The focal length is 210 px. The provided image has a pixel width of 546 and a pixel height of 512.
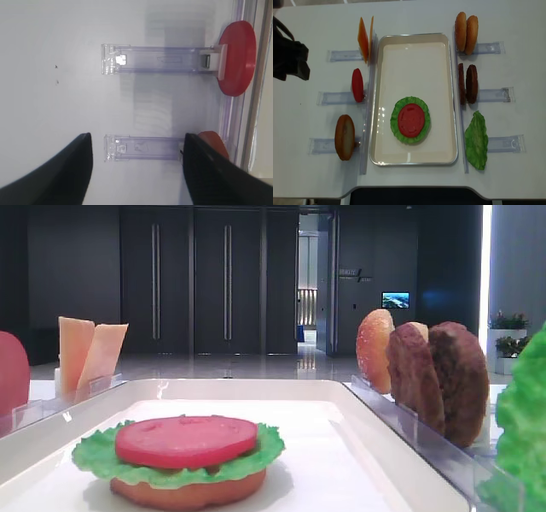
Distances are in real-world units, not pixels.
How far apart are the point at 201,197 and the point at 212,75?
213 mm

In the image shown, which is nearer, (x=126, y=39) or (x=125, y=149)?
(x=126, y=39)

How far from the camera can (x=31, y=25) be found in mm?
268

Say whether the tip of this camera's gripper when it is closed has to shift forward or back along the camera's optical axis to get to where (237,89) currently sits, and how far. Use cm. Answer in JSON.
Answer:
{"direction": "forward", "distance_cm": 9.3}

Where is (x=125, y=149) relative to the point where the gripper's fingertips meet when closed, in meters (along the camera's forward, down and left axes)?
(0.183, 0.054, 0.018)

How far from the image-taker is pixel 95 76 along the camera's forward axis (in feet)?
0.92

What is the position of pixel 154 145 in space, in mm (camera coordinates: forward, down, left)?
(302, 76, -25)

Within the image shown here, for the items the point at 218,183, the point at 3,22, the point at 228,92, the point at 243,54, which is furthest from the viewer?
the point at 3,22

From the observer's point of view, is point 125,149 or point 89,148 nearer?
point 89,148

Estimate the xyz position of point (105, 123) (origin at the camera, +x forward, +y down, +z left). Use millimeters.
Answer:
(296, 43, 45)

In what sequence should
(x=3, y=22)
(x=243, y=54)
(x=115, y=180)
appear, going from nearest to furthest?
(x=243, y=54)
(x=3, y=22)
(x=115, y=180)

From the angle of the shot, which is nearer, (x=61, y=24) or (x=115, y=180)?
(x=61, y=24)

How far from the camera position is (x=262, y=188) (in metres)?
0.07

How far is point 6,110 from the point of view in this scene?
0.29m

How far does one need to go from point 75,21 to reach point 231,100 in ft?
0.76

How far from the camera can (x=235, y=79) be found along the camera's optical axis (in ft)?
0.70

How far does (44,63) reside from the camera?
10.94 inches

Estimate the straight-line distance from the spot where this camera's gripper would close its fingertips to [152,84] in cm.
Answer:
16.9

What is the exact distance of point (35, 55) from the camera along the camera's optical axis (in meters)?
0.28

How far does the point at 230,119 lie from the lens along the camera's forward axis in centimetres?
29.4

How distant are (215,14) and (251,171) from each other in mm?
232

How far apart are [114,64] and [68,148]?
0.19 meters

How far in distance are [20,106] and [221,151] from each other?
26.1cm

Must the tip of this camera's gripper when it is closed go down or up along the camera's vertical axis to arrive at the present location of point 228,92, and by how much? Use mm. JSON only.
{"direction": "up", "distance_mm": 29}

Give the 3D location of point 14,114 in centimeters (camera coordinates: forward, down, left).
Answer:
(29.3, 2.9, 17.0)

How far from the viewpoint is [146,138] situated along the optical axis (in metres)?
0.30

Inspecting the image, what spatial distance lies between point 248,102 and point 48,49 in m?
0.28
